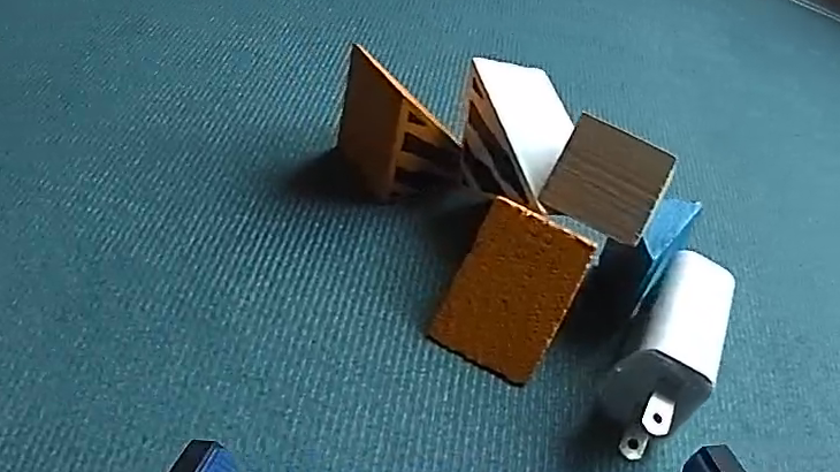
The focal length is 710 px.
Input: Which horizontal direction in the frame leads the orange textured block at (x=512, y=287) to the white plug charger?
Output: right
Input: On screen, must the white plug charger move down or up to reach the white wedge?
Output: up
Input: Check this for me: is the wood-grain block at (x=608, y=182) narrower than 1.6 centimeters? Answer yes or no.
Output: no
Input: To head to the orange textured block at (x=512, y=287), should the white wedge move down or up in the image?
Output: down
